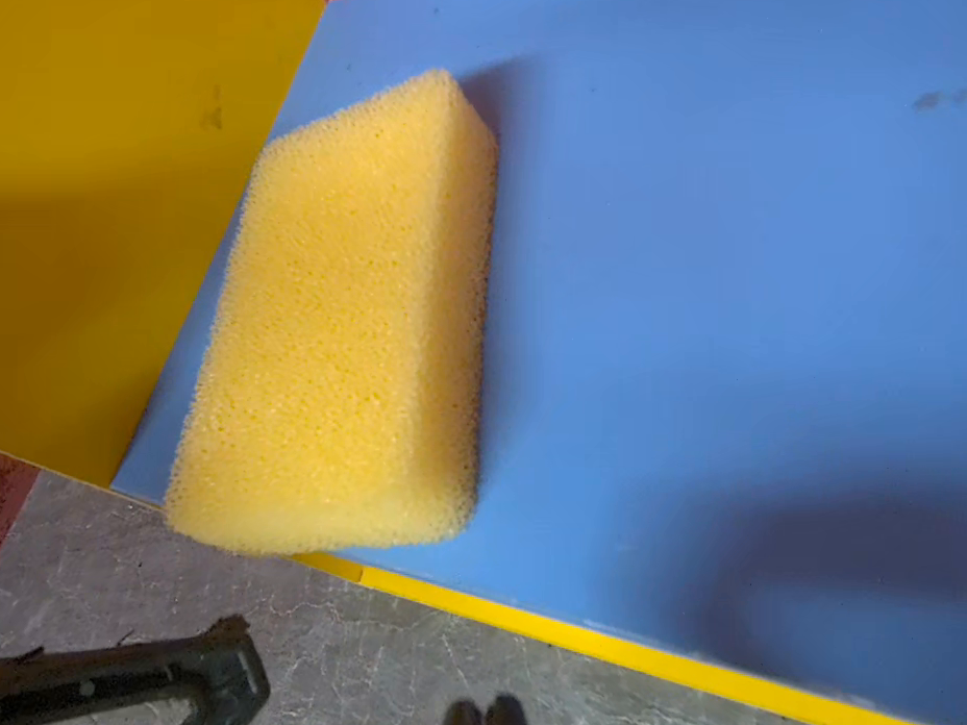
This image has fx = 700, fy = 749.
> How long is the small yellow sponge, as best you can tell?
a: 11.1 centimetres
b: 6.0 centimetres
a
> Depth estimate for the small yellow sponge, please.
a: 15.0 centimetres
b: 7.9 centimetres
c: 28.4 centimetres
a
